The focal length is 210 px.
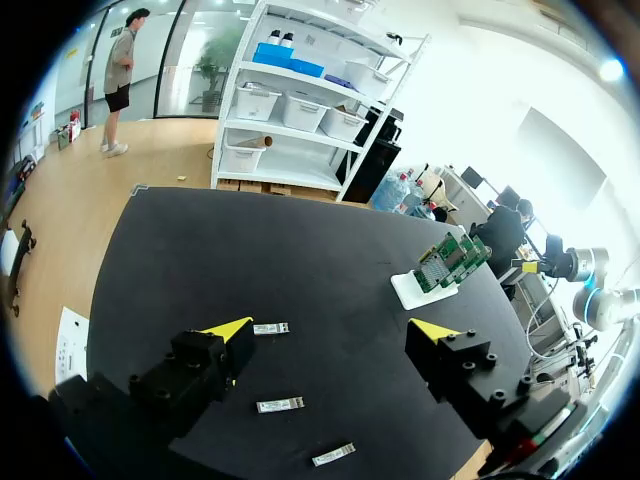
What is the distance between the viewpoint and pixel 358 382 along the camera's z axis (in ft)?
0.81

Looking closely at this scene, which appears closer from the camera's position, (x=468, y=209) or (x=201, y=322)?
(x=201, y=322)

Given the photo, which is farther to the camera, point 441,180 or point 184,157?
point 441,180

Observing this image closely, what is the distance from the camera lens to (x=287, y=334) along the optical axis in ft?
0.85

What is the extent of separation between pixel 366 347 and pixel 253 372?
0.559 feet

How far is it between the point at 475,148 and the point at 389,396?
11.704ft

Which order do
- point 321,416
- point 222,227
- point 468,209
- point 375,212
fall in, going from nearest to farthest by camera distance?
point 321,416 < point 222,227 < point 375,212 < point 468,209

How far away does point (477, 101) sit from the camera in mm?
1812

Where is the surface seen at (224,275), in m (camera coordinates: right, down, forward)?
(-0.151, 0.044, 0.273)

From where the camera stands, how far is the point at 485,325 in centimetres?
45.2

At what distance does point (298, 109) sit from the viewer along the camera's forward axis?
3.827 feet

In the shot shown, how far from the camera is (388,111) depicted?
4.446 feet

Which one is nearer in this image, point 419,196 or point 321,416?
point 321,416

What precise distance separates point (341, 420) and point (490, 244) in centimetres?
216.2

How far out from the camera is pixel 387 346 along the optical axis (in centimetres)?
30.6

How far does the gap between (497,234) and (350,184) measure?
1.57m

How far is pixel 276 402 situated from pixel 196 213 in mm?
323

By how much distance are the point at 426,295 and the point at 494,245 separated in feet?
6.09

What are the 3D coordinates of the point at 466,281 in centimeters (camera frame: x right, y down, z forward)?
(42.9, 11.6, 55.4)

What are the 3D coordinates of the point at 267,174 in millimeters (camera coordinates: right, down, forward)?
(-482, -542, 1516)

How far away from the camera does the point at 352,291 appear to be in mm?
357

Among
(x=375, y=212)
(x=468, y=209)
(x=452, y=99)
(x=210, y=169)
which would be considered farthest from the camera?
(x=468, y=209)

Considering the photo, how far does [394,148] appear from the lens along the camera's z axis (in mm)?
1732
